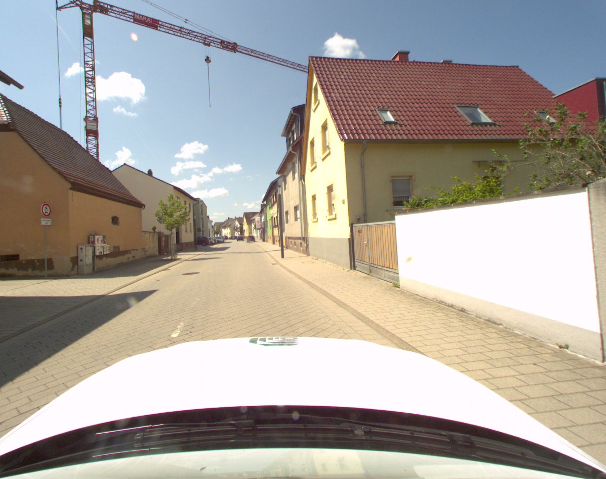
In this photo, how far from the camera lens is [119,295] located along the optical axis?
828cm

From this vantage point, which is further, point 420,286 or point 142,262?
point 142,262

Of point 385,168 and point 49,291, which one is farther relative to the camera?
point 385,168

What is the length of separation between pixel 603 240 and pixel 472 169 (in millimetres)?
10808

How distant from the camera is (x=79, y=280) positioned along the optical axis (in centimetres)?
1144

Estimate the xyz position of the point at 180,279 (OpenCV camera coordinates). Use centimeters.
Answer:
(-456, 146, 1083)

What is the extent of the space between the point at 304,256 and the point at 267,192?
2331 cm

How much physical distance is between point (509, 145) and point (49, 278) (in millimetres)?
20219

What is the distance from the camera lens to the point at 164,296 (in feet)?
24.9

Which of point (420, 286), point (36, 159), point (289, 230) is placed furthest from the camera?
point (289, 230)

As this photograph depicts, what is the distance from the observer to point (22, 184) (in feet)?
39.9

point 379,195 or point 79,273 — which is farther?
point 79,273

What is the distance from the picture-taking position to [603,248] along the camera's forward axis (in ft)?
11.1

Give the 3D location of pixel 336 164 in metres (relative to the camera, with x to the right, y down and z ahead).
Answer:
(1.36, -3.08, 12.46)

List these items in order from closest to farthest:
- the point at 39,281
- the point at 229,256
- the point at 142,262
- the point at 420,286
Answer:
the point at 420,286, the point at 39,281, the point at 142,262, the point at 229,256

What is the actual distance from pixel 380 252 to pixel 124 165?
3217 centimetres

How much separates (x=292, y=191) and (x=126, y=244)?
12.2 metres

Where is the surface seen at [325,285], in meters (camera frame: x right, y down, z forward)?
(0.59, 1.25, 8.54)

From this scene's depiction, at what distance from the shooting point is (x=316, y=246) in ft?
54.5

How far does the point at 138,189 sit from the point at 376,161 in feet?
94.0

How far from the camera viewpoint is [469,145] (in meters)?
12.9

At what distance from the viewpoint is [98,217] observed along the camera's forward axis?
50.2 feet

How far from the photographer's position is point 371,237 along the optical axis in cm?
968
